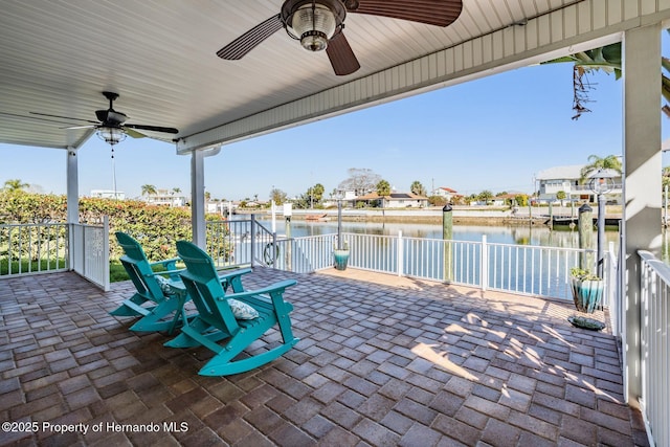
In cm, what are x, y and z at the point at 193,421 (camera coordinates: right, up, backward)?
(-81, -114, -184)

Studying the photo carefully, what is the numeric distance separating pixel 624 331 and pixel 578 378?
481mm

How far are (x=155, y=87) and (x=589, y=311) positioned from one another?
594cm

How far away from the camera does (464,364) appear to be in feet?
8.23

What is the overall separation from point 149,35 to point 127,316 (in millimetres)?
2908

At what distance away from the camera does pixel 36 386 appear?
87.3 inches

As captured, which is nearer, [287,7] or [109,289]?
[287,7]

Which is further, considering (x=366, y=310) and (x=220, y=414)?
(x=366, y=310)

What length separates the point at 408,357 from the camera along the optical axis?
2.64 m

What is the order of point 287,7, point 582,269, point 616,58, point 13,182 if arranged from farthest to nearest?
point 13,182, point 582,269, point 616,58, point 287,7

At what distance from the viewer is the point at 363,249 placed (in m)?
6.89

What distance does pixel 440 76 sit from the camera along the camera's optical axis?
128 inches

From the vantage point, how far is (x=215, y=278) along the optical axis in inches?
91.9

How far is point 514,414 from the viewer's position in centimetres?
191

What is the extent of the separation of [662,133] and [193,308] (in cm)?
453

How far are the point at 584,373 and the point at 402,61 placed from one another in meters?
3.27

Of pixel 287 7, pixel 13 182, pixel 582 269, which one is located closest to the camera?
pixel 287 7

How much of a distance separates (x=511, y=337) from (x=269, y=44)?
142 inches

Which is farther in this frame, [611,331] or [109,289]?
[109,289]

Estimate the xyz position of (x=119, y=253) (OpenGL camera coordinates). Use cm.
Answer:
(-613, -87, -916)

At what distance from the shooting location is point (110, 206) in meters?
9.22

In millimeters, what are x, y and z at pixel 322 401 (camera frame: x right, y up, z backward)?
(-76, -1129, -2037)

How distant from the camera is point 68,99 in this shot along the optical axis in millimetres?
4555
